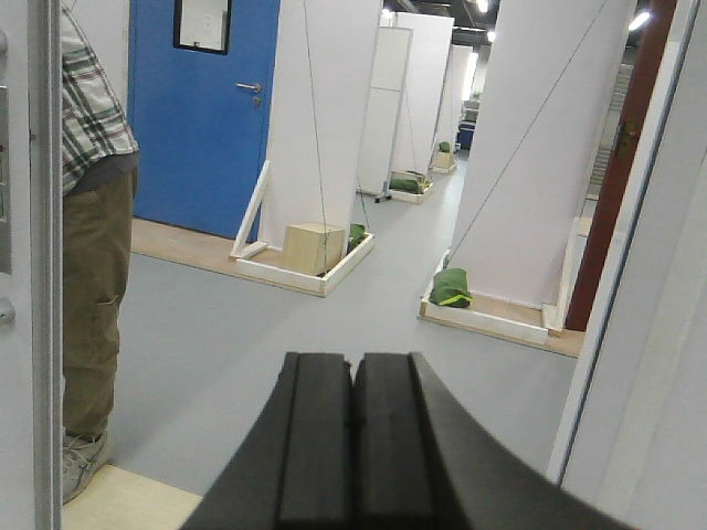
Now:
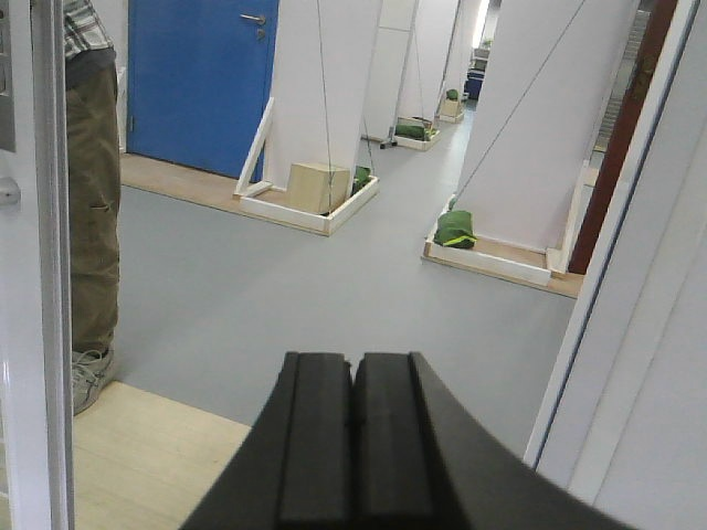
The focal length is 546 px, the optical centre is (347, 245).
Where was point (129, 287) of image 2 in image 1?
[124, 359]
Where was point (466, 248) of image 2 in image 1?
[462, 308]
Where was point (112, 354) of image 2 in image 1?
[105, 438]
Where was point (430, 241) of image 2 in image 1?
[425, 300]
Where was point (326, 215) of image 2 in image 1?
[321, 276]
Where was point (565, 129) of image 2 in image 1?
[554, 187]
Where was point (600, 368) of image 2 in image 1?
[591, 492]
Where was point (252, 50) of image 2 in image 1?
[248, 116]
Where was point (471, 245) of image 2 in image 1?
[467, 304]
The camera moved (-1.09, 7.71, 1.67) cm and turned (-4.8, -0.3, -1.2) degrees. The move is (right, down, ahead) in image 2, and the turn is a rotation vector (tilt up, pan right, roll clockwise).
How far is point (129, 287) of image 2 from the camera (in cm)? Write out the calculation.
Same point in image 1: (124, 359)
Lens distortion: small
Without the rotation = (124, 359) rotated by (4.8, 0.3, 1.2) degrees = (128, 307)
Parallax in y = 307 − 287 = 20 px
Pixels from centre = 307 − 245 = 62 px
Depth = (focal length × move down − pixels from centre × move ahead) / parallax = (546 × 7.71 − 62 × 1.67) / 20 = (4209.66 − 103.54) / 20 = 4106.12 / 20 = 205.3 cm
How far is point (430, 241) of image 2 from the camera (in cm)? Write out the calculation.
Same point in image 1: (425, 300)
Lens distortion: small
Without the rotation = (425, 300) rotated by (4.8, 0.3, 1.2) degrees = (427, 256)
Parallax in y = 256 − 241 = 15 px
Pixels from centre = 256 − 245 = 11 px
Depth = (focal length × move down − pixels from centre × move ahead) / parallax = (546 × 7.71 − 11 × 1.67) / 15 = (4209.66 − 18.37) / 15 = 4191.29 / 15 = 279.4 cm
